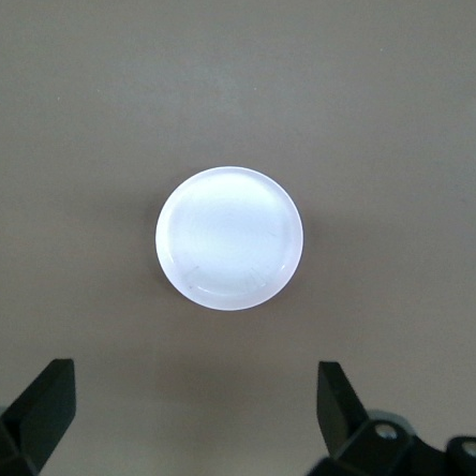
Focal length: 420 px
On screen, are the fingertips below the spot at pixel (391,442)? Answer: no
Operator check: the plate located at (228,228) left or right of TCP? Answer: right
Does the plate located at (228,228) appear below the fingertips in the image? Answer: no
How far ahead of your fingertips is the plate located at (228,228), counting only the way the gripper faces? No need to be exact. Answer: 37 cm
